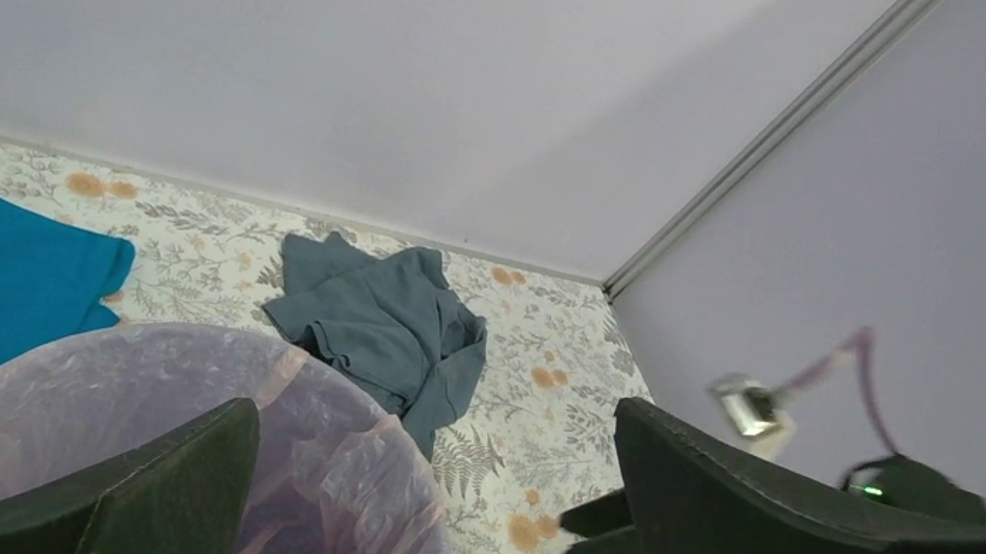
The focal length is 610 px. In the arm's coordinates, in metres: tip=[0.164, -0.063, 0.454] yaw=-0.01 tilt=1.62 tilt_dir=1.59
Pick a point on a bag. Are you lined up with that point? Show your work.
Bag: at (313, 504)
Where the gripper would land if it went straight down: below the picture
Offset right in the picture ≈ 0.041 m
Offset up in the picture ≈ 0.085 m
Picture right, in the arm's axes = (cos(yaw), sin(yaw)) = (cos(-0.01), sin(-0.01)) = (1.000, -0.010)
Picture up, in the arm's axes = (-sin(yaw), cos(yaw)) = (0.010, 1.000)
Move = offset right · picture right + offset up · picture up = 0.041 · (1.000, -0.010) + 0.085 · (0.010, 1.000) = (0.042, 0.085) m
Target = tip + move = (0.164, -0.063) + (0.042, 0.085) = (0.206, 0.022) m
Length of the move = √(0.042² + 0.085²) = 0.095 m
Lined up (within 0.02 m)? 0.095 ≥ 0.02, so no
